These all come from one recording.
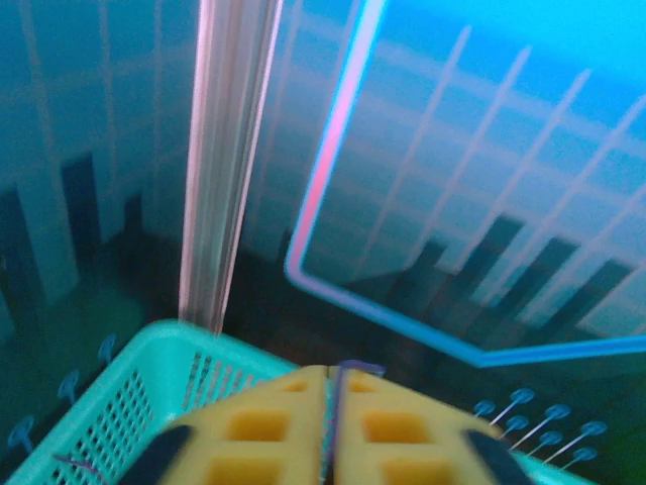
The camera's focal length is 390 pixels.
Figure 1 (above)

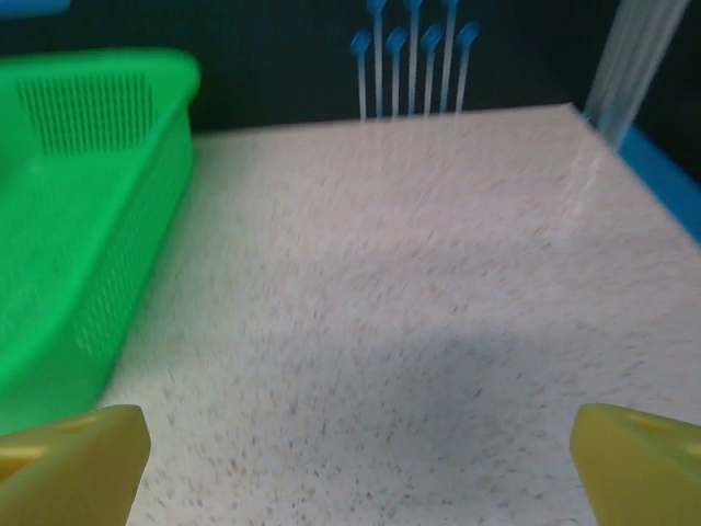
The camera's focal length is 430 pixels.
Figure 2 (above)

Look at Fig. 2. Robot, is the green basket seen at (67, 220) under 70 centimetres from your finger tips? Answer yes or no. yes
